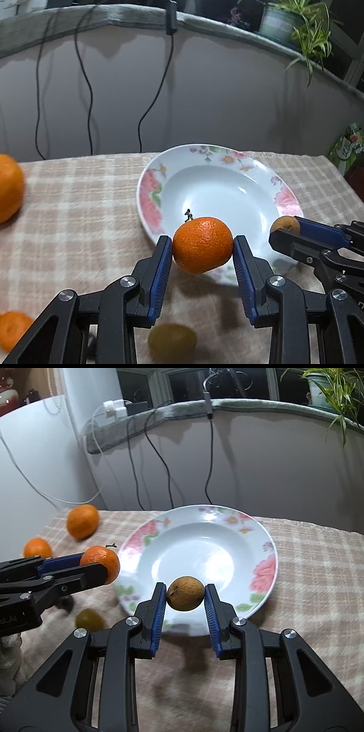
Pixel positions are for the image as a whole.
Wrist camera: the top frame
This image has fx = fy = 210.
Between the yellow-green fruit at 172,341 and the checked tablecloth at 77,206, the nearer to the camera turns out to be the yellow-green fruit.
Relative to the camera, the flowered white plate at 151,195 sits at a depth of 193 mm.
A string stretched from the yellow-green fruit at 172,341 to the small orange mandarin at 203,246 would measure 70 mm.
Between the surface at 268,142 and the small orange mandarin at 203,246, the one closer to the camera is the small orange mandarin at 203,246.
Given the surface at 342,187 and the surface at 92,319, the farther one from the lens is the surface at 342,187.
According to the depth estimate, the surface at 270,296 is 68 mm from the camera.
